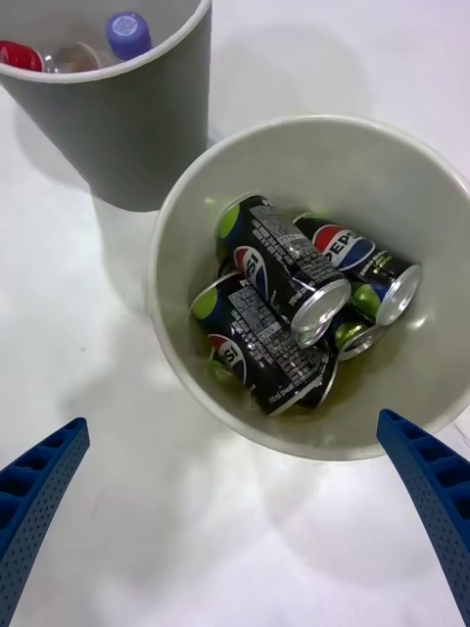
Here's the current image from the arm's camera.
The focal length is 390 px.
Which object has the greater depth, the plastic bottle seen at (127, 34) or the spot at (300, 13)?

the spot at (300, 13)

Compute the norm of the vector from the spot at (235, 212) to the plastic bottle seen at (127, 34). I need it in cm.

22.6 cm

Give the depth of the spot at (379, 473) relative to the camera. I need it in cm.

41.2 cm

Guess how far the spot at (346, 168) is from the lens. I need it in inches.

10.9 in

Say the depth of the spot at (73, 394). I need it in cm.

42.2 cm

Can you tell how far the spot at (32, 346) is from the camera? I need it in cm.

43.3 cm

